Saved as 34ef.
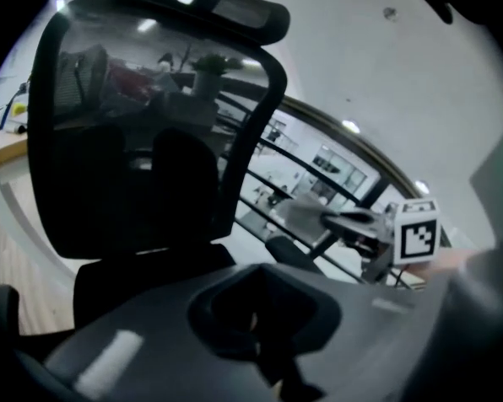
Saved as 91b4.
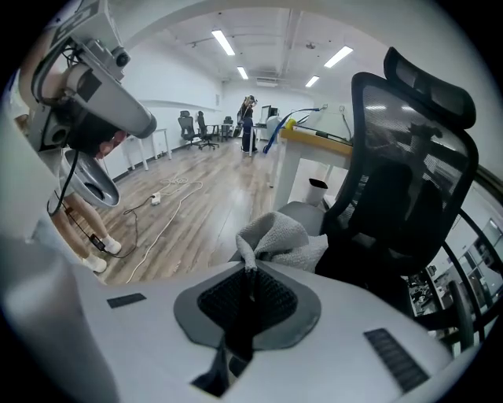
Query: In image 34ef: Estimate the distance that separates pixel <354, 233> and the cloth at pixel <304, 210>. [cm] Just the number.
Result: 10.2
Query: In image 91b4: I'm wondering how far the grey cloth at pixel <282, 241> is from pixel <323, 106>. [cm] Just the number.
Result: 62.2
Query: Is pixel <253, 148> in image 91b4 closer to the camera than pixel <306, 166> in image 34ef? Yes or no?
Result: no
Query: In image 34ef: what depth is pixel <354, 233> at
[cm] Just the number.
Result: 15.9
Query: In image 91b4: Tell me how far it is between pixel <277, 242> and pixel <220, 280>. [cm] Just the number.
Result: 6.5
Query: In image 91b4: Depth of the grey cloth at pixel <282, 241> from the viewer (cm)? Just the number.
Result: 11.4
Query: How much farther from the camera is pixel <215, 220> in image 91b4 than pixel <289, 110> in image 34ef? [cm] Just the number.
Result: 59.1
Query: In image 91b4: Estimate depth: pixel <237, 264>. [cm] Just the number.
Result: 9.6
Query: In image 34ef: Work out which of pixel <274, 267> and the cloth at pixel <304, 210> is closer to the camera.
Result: pixel <274, 267>
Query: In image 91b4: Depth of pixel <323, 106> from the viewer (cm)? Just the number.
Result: 39.8
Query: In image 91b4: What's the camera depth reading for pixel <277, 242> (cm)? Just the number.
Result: 11.5
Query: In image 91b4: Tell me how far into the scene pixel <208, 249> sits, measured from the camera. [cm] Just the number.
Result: 80.8
